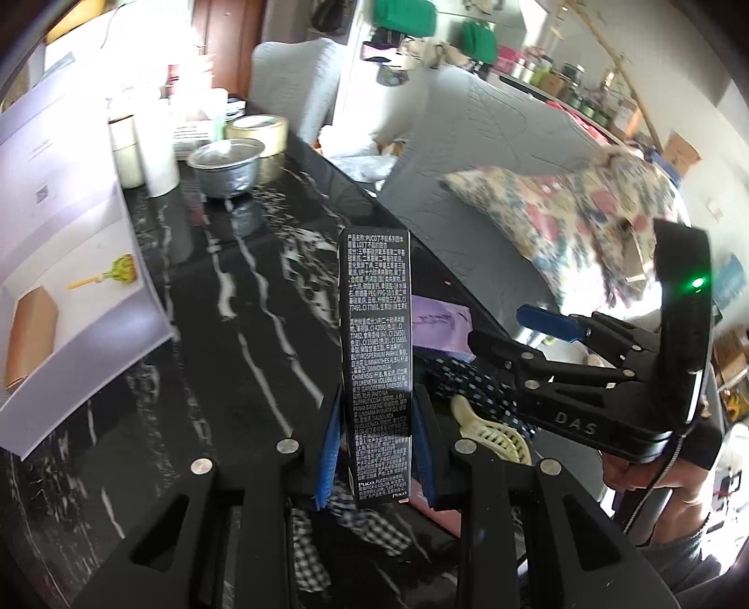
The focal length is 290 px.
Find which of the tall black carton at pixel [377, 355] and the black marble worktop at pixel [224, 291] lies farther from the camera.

The black marble worktop.

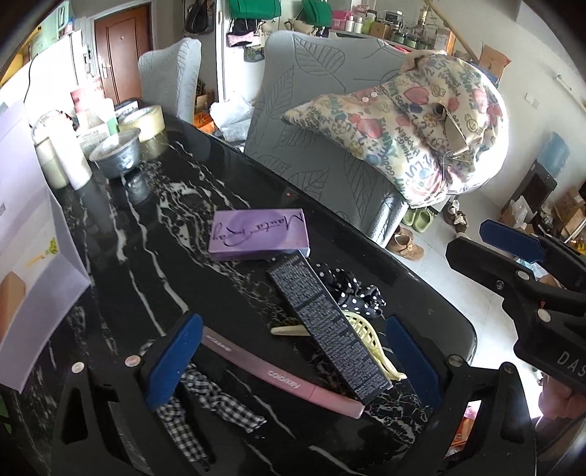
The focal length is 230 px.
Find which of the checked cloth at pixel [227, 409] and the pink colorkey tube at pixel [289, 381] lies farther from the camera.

The pink colorkey tube.

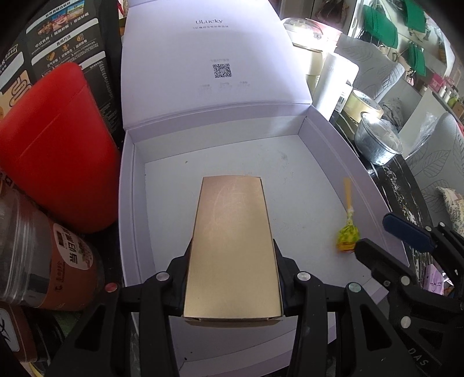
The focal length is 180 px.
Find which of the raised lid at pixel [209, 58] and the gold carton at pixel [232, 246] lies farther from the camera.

The raised lid.

